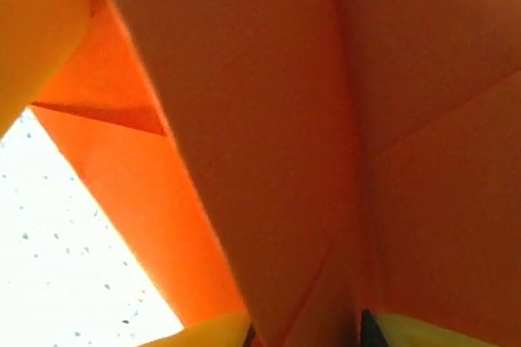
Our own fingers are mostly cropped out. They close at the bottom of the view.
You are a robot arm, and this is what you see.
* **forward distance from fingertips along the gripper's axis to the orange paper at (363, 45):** 0.019 metres.
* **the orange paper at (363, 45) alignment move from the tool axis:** 0.008 metres to the right / 0.046 metres up.
